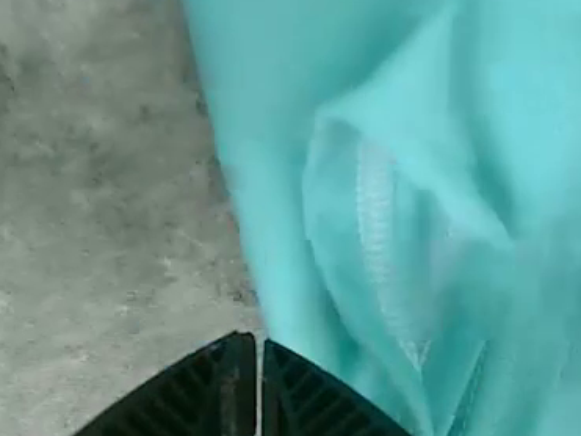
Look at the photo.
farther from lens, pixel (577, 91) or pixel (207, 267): pixel (207, 267)
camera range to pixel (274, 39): 0.13 m
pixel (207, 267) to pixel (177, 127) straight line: 0.04 m
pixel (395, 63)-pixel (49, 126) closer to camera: pixel (395, 63)
